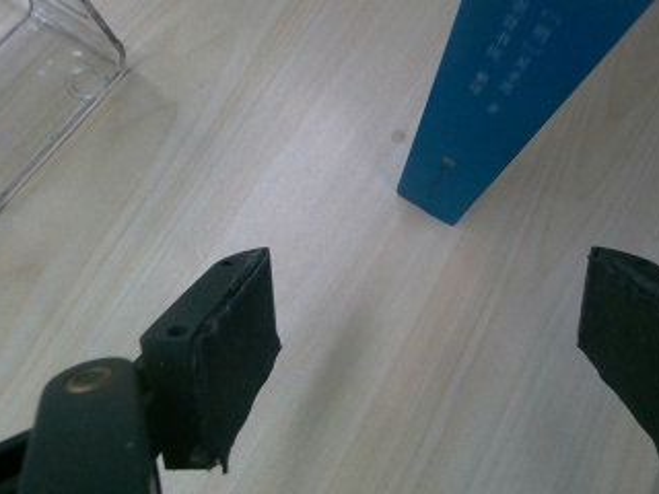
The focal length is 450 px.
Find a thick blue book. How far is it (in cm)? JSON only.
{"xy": [526, 46], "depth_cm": 8.3}
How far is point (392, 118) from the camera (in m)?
0.192
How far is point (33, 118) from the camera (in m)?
0.176
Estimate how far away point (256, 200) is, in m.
0.178
